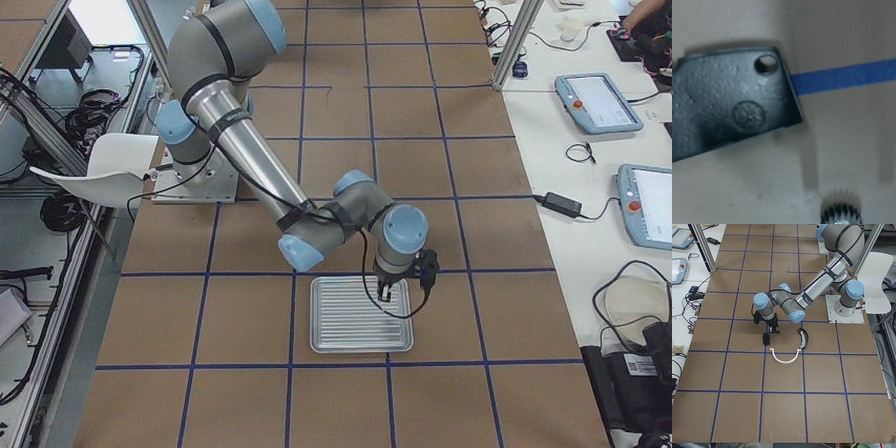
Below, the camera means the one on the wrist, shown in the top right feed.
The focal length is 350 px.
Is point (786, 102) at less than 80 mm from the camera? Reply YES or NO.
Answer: NO
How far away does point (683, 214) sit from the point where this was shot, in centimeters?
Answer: 18.3 cm, roughly.
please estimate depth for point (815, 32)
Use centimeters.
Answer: The depth is 15.0 cm.
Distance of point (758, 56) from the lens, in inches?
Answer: It's roughly 5.9 in from the lens.
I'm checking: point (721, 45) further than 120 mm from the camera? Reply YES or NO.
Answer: YES
